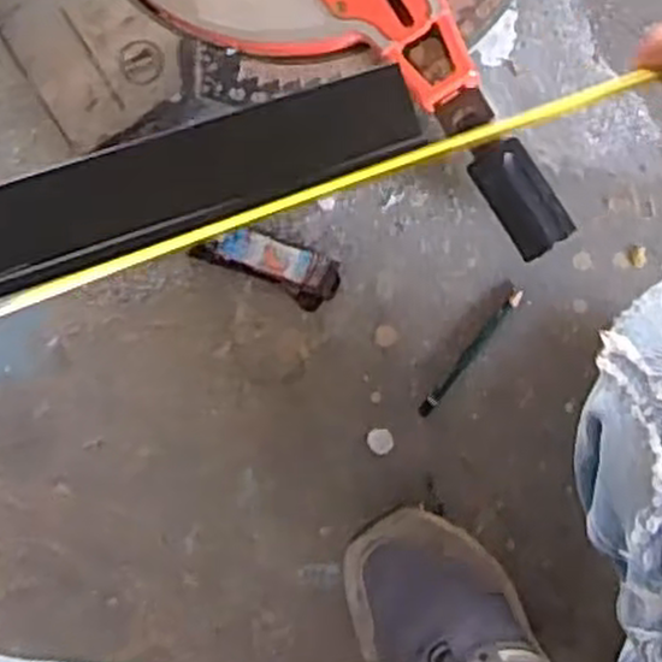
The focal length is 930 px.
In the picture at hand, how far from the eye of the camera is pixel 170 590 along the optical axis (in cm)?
70.2

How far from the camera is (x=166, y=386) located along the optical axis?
68.6cm

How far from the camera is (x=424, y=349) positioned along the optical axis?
645 mm

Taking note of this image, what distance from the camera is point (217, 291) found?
2.192 ft

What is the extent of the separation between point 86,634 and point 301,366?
0.25m

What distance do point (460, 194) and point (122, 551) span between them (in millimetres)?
351

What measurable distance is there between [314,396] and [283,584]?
0.14 metres

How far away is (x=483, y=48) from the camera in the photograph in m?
0.61

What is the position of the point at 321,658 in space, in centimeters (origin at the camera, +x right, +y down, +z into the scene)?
(-0.4, 22.9, 69.1)

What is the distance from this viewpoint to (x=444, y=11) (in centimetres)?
54.9

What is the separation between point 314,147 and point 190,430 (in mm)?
219

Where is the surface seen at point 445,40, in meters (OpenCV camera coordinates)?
(0.070, -0.178, 0.551)

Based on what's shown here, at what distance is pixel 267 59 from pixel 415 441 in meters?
0.28

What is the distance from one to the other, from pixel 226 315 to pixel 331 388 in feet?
0.29

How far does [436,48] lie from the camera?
56.1cm

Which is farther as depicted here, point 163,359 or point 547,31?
point 163,359

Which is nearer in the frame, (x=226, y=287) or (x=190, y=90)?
(x=190, y=90)

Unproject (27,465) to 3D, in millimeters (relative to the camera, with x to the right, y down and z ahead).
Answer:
(-216, 94, 718)

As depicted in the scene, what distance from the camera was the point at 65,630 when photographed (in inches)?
28.36

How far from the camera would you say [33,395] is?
71.1 cm

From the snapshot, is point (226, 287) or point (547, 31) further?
point (226, 287)
